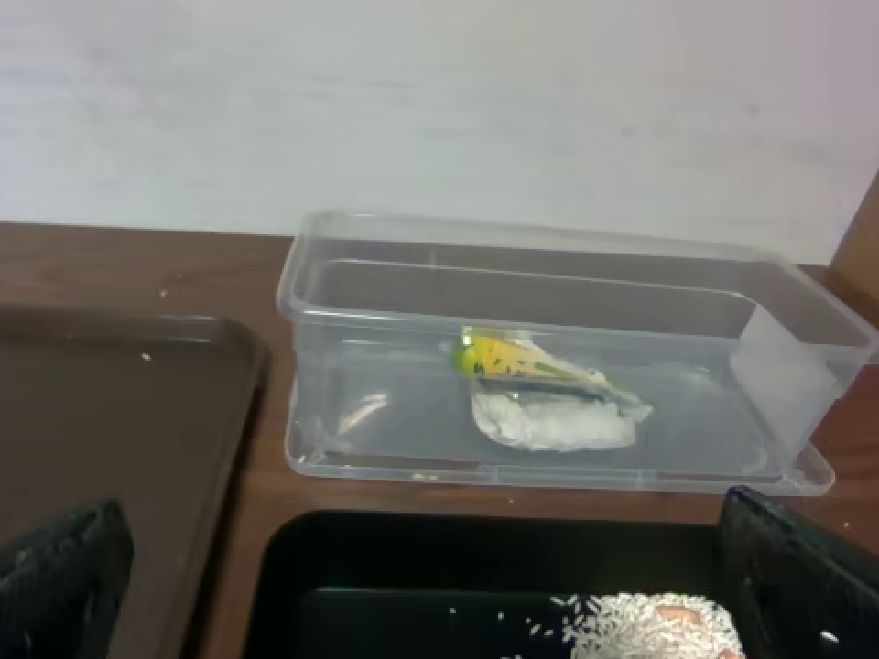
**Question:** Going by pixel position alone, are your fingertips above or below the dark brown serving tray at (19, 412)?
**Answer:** below

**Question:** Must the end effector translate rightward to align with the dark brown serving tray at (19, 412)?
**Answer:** nope

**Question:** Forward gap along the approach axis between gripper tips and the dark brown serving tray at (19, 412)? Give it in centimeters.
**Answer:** 22.2 centimeters

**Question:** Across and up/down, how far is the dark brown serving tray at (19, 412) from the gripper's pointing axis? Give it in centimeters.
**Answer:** 23.3 centimeters to the left and 12.0 centimeters down

